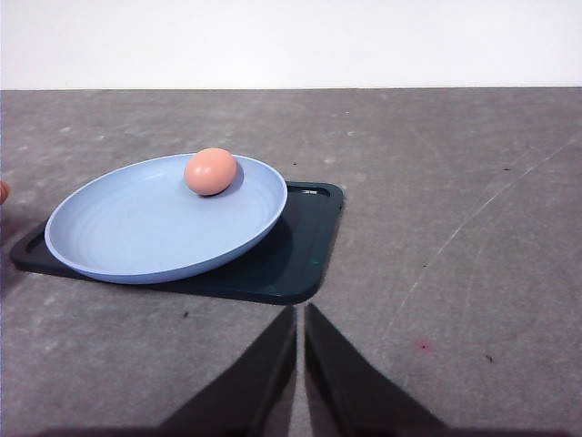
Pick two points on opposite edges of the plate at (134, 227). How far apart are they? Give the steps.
Actual span ≈ 18.9 cm
Edges: (48, 248), (285, 189)
Span in pixels = √((285 - 48)² + (248 - 189)²) = 244 px
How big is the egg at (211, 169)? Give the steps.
Actual span ≈ 5.4 cm
Edges: (191, 190), (229, 152)
Span in pixels = √((229 - 191)² + (190 - 152)²) = 54 px
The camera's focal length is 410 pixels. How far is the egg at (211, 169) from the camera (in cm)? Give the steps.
Depth = focal length · actual span / span in pixels = 410 · 5.4 / 54 = 41.0 cm
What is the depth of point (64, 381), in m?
0.249
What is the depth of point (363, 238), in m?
0.348
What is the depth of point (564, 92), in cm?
62.3
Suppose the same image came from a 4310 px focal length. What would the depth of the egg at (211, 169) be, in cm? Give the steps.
Depth = focal length · actual span / span in pixels = 4310 · 5.4 / 54 = 431.0 cm
